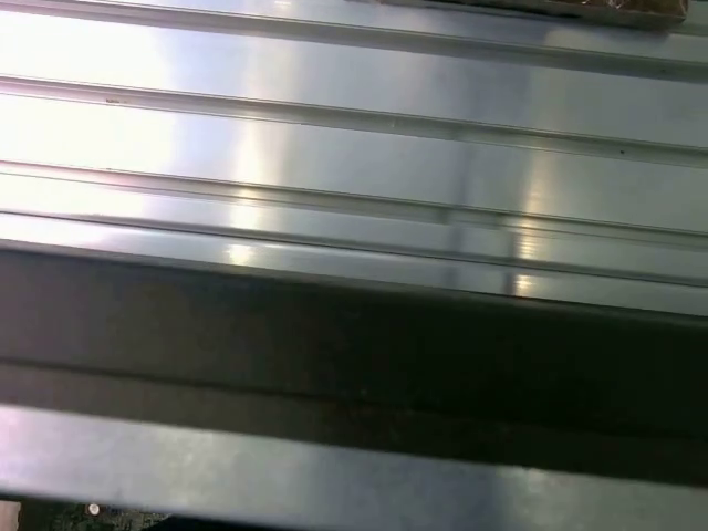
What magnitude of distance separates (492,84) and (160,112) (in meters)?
0.160

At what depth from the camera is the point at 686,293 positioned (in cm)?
21.3

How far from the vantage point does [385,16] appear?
0.207 meters

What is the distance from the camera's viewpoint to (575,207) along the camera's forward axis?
21.1cm

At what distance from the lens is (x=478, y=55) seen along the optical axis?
0.207 meters

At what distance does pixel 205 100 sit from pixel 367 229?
10.0 centimetres

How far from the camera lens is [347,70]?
20.8 cm

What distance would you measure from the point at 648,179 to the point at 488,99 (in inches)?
3.45

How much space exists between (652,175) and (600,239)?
0.040 meters

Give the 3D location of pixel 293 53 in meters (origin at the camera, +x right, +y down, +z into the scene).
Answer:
(-0.029, -0.103, 0.207)

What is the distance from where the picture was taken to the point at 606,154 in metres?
0.210

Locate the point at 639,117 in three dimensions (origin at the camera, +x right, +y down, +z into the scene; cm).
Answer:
(13.8, -7.4, 20.8)

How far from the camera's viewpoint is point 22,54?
20.5 cm

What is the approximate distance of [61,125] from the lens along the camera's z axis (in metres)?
0.208

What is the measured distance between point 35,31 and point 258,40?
4.13 inches

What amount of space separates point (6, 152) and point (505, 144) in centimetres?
24.1

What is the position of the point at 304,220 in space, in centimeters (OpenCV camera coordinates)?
(-2.4, -2.4, 21.4)

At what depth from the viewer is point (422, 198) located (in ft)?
0.695
